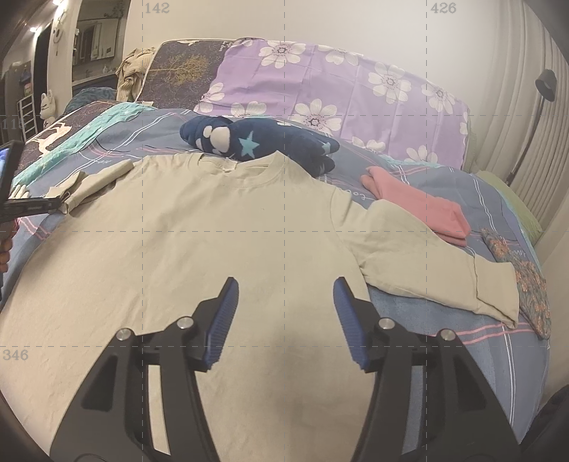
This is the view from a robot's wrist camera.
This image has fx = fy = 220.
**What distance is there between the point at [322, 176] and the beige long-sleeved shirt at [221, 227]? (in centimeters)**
26.6

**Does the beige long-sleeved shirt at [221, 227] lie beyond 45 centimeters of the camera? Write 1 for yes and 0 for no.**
0

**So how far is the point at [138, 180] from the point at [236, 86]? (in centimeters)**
87.9

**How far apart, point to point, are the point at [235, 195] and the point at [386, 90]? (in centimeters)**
103.0

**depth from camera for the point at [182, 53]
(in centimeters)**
88.8

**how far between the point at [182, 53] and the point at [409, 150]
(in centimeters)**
138.7

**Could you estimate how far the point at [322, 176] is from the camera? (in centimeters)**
44.7

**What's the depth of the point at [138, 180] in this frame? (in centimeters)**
31.3

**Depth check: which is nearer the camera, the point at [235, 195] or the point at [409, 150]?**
point at [235, 195]

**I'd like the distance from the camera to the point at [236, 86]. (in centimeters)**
92.9

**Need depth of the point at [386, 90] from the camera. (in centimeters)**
86.9

